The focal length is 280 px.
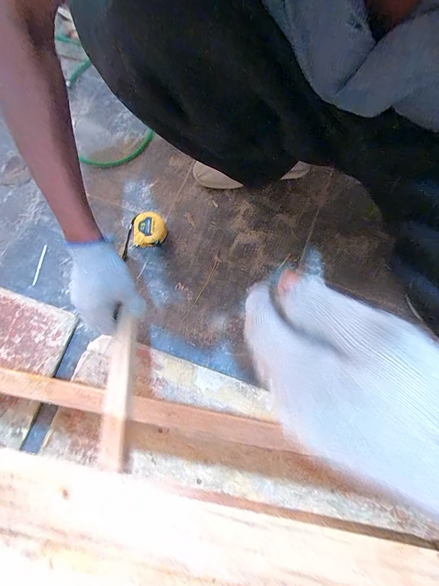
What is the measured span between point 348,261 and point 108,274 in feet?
1.53

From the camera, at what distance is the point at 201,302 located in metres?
0.56

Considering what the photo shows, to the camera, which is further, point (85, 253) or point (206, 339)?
point (206, 339)

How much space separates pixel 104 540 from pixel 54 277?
0.52 meters

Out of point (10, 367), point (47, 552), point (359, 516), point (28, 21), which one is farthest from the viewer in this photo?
point (10, 367)

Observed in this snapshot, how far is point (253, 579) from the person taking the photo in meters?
0.17

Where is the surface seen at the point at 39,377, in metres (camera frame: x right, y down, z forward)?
(-0.329, 0.155, 0.508)

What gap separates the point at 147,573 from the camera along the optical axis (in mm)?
168

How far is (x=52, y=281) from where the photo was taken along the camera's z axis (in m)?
0.58

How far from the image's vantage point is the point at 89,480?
0.618ft

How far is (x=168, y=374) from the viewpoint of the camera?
20.18 inches

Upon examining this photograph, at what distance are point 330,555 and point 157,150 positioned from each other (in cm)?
70.7

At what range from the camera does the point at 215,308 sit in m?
0.56

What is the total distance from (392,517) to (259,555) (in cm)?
42.7

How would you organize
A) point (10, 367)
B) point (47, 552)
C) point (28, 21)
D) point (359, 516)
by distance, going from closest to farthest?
point (47, 552) < point (28, 21) < point (359, 516) < point (10, 367)

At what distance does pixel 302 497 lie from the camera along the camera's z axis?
0.46 meters

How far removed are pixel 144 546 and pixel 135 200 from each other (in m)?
0.59

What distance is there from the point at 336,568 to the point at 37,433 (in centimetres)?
52.8

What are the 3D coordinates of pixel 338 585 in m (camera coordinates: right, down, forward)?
(0.073, 0.180, 0.171)

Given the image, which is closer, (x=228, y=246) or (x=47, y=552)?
(x=47, y=552)

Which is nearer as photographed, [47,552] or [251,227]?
[47,552]

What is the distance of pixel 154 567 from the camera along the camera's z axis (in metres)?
0.17

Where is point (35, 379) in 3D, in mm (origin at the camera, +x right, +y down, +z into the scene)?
(-335, 157, 504)
